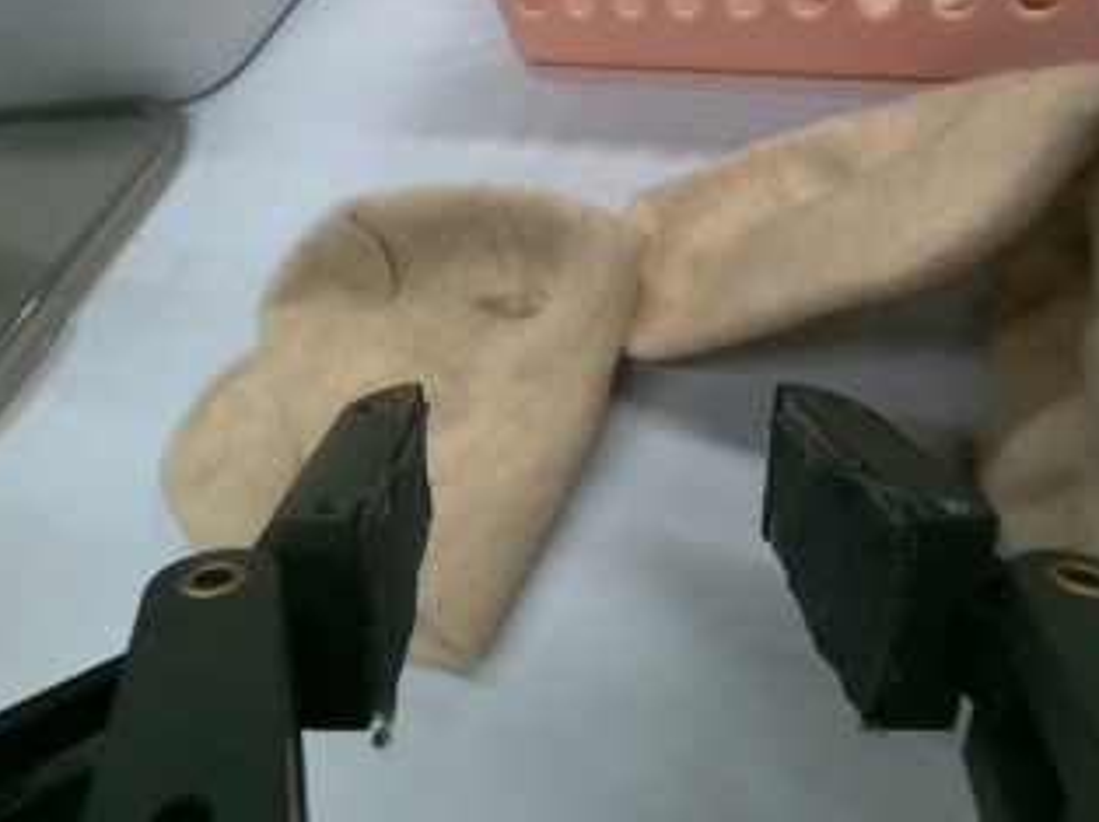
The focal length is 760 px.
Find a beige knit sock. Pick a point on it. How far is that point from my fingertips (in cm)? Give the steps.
Where the fingertips would meet: pixel (596, 446), depth ≈ 11.2 cm
Beige knit sock: pixel (453, 288), depth ≈ 15.4 cm
Ahead = object depth - fingertip depth = 15.4 - 11.2 = 4.2 cm
Right of the fingertips ≈ -2.6 cm
Down from the fingertips ≈ -2.9 cm
Distance = √(ahead² + right² + down²) = √(4.2² + (-2.6)² + (-2.9)²) = 5.7 cm
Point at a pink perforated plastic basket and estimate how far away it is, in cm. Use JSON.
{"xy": [869, 29], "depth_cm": 16.9}
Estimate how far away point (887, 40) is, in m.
0.169
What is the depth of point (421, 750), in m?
0.126
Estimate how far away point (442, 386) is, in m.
0.151
